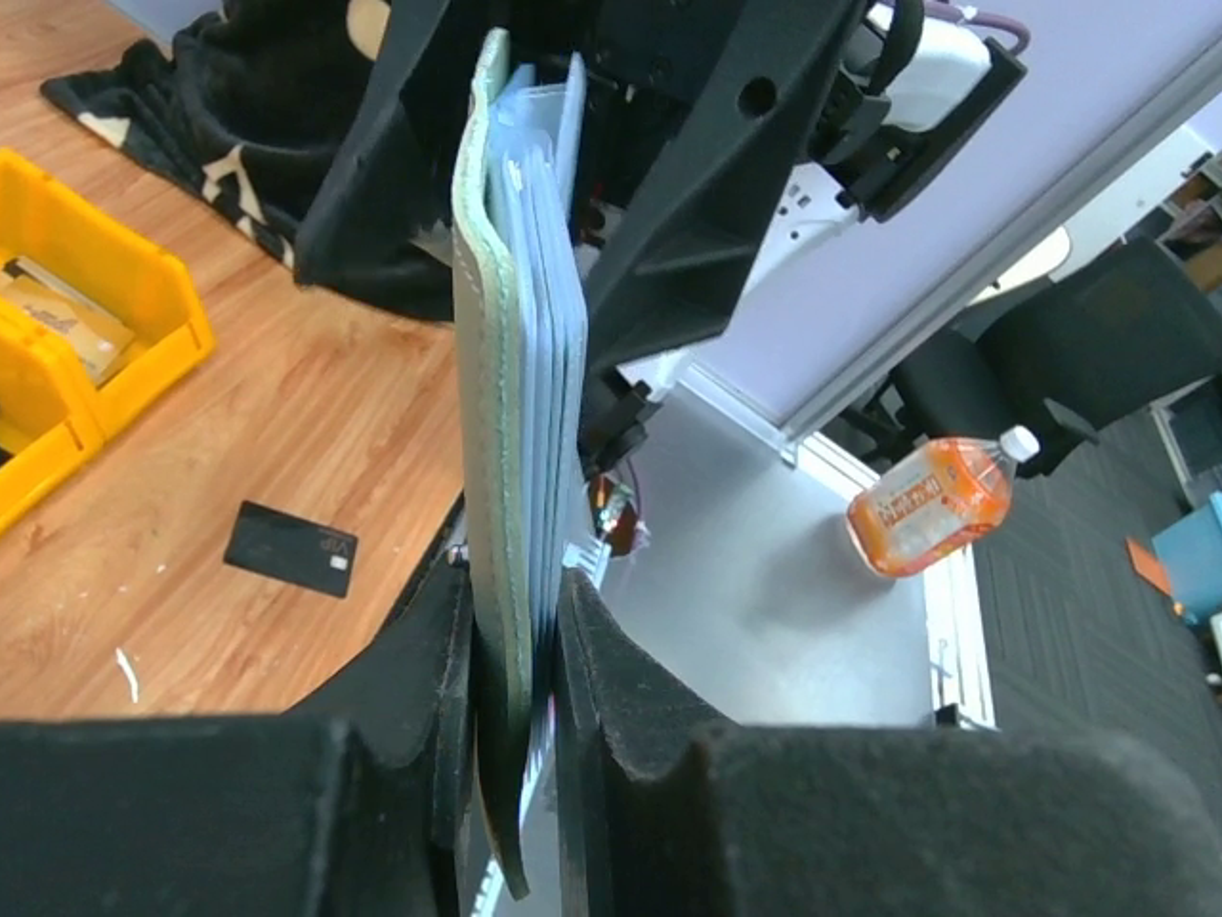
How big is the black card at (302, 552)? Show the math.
Real size ≈ 8.4 cm
Edges: (234, 531), (352, 568)
Size in the image = √((352 - 234)² + (568 - 531)²) = 124 px
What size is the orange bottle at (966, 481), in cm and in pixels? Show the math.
Real size ≈ 20.3 cm
Edges: (858, 549), (1034, 439)
Size in the image = √((1034 - 858)² + (549 - 439)²) = 208 px
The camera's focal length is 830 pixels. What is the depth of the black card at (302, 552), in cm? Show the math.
Distance = focal length × real size / size in the image = 830 × 8.4 / 124 = 56.2 cm
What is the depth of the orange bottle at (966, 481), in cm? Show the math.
Distance = focal length × real size / size in the image = 830 × 20.3 / 208 = 81.0 cm
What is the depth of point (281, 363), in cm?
66.1
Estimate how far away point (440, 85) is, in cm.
20.6
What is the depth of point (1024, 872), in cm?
3.0
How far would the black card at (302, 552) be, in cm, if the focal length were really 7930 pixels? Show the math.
Distance = focal length × real size / size in the image = 7930 × 8.4 / 124 = 537.2 cm
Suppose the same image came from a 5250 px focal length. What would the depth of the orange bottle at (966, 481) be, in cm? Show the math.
Distance = focal length × real size / size in the image = 5250 × 20.3 / 208 = 512.4 cm
